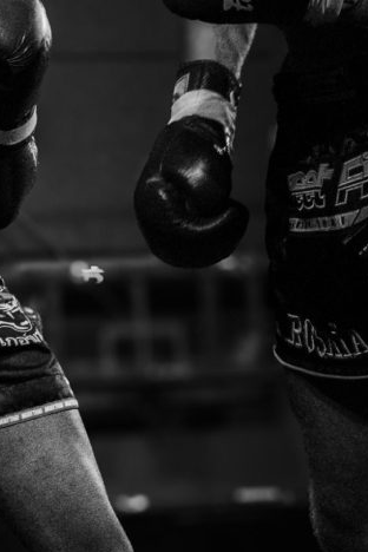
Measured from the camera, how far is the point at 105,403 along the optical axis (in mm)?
6295

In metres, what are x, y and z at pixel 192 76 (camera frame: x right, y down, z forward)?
(0.01, -0.25, 1.99)

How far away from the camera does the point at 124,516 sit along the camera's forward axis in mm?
3829

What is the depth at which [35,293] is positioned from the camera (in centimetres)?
553

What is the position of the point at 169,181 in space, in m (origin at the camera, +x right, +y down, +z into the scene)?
(-0.02, -0.11, 1.84)

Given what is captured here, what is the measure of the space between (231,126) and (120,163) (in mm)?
7044

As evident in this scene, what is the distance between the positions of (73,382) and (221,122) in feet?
7.76

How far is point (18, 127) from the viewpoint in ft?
6.83

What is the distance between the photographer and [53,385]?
209 cm

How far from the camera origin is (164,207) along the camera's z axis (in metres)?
1.83

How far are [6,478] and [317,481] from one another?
0.39 m

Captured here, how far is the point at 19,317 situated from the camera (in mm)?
2091

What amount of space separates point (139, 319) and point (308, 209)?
3663 mm

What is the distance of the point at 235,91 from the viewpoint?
202 cm

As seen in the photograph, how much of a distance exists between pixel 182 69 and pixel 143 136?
6999 millimetres

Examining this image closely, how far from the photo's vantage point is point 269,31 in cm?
857

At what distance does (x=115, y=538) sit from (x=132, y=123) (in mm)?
7095

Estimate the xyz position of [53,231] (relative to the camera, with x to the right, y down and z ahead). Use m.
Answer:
(-0.74, -0.25, 8.90)
